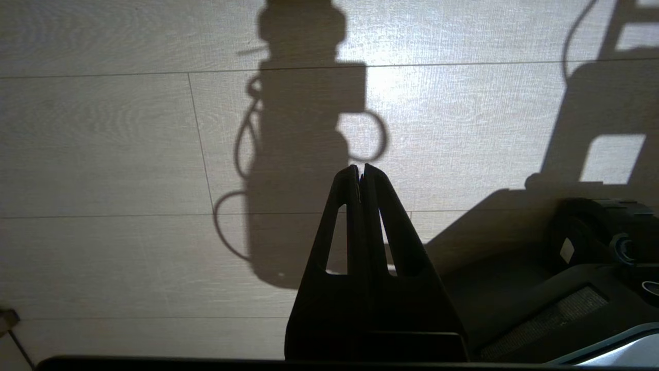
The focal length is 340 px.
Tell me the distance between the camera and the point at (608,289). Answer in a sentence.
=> The point at (608,289) appears at a camera distance of 27.2 centimetres.
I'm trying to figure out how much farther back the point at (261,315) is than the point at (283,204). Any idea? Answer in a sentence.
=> Along the depth axis, the point at (261,315) lies beyond the point at (283,204) by 8.2 centimetres.
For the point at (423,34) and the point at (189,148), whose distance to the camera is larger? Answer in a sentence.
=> Of the point at (423,34) and the point at (189,148), the camera is farther from the point at (189,148).
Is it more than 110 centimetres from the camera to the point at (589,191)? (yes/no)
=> No.
